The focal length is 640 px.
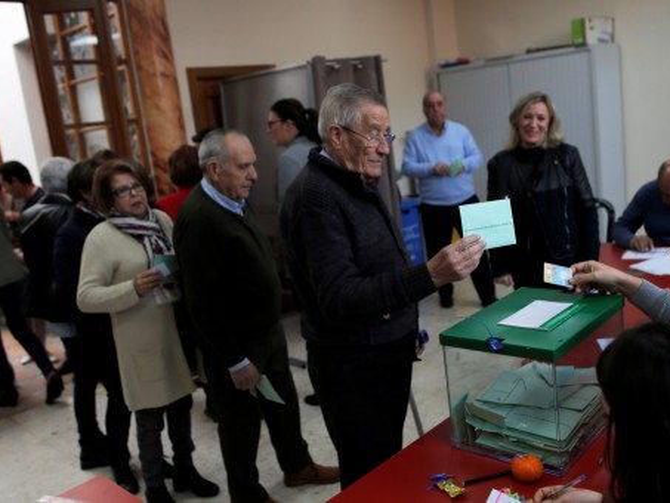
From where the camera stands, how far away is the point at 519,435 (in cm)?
140

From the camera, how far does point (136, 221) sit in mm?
2395

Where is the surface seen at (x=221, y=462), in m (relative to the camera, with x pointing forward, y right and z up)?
(3.03, -0.53, -0.99)

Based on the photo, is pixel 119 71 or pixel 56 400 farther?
pixel 119 71

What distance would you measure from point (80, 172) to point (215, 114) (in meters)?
2.62

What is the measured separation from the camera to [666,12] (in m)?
5.29

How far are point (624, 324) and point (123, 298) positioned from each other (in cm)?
171

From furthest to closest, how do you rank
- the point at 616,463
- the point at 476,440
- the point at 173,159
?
1. the point at 173,159
2. the point at 476,440
3. the point at 616,463

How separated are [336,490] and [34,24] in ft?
11.8

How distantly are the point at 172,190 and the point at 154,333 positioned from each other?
269cm

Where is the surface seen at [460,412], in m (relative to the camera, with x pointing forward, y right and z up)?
(1.51, 0.30, -0.38)

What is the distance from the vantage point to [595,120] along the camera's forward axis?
5.54 metres

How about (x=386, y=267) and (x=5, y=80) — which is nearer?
(x=386, y=267)

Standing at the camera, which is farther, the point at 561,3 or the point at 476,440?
the point at 561,3

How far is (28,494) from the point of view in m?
2.97

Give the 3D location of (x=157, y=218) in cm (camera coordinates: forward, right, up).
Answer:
(261, -71, 13)

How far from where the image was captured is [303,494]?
8.77 feet

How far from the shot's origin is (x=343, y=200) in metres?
1.55

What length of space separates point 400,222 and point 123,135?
7.23 feet

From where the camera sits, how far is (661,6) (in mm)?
5298

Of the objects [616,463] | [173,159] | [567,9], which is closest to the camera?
[616,463]

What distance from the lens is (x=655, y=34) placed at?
5.38 metres

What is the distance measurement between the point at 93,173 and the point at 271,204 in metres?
2.34
